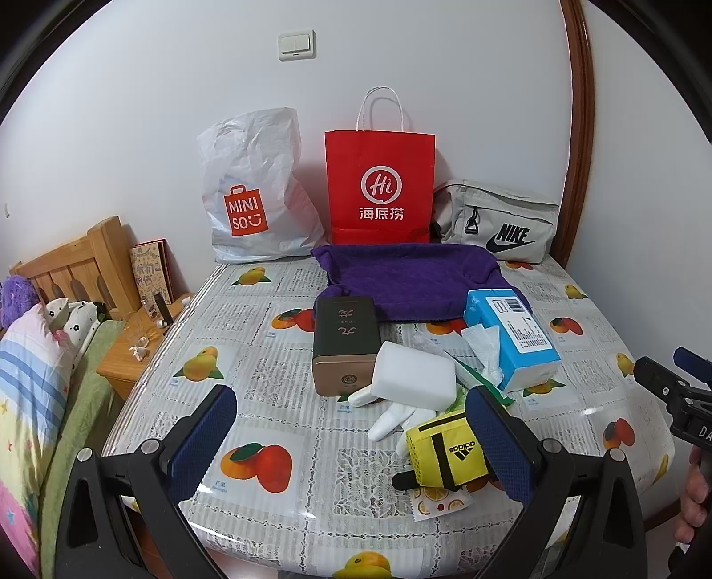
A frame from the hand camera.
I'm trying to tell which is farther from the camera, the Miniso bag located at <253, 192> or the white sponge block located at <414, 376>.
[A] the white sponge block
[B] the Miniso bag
B
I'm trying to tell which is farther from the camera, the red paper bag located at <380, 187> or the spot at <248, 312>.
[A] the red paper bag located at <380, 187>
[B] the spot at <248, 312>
A
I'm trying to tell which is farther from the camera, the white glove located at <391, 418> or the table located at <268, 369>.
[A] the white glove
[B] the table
B
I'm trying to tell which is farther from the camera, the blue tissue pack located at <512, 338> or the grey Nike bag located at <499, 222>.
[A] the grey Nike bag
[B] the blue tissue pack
A
